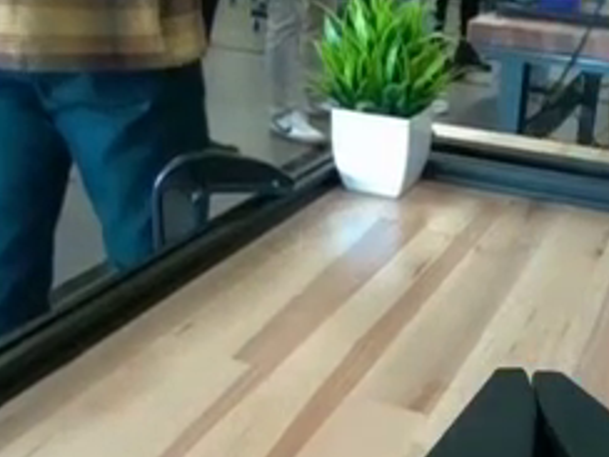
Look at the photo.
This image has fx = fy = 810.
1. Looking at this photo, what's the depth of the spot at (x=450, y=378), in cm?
42.0 cm
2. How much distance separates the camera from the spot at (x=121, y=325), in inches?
18.8 in
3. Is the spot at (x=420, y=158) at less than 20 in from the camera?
no
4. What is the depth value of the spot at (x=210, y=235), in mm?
563 mm
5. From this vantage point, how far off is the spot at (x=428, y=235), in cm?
59.9 cm
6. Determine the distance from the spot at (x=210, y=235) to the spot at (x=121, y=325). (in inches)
4.2 in
